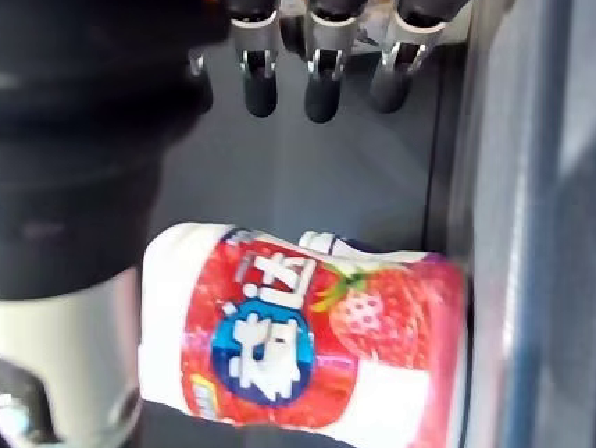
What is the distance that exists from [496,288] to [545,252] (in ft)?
0.085

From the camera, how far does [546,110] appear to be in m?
0.088

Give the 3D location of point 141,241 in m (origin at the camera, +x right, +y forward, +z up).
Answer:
(-0.026, 0.069, -0.003)

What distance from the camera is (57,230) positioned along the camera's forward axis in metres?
0.057

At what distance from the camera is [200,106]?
0.062 metres

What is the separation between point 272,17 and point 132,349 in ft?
0.354

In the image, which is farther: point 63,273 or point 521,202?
point 521,202

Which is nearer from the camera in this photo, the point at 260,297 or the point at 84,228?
the point at 84,228

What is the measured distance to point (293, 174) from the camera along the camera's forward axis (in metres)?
0.370

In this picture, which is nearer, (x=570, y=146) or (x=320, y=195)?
(x=570, y=146)

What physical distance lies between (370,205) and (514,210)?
259 millimetres

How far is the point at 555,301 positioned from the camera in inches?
3.30

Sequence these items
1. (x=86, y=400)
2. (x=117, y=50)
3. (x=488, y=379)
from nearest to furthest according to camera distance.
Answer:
(x=117, y=50) → (x=86, y=400) → (x=488, y=379)

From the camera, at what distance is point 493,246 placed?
0.117m

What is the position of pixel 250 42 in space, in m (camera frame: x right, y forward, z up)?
(-0.016, 0.140, 0.062)

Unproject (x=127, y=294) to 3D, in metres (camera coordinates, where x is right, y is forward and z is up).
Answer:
(-0.030, 0.071, -0.012)

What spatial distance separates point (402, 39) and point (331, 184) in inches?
9.13

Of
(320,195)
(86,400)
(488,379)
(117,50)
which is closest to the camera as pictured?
(117,50)

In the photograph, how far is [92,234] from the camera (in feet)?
0.198

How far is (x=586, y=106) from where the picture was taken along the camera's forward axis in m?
0.078

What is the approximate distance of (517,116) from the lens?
0.325 feet

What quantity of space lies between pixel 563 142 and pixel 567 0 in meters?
0.028
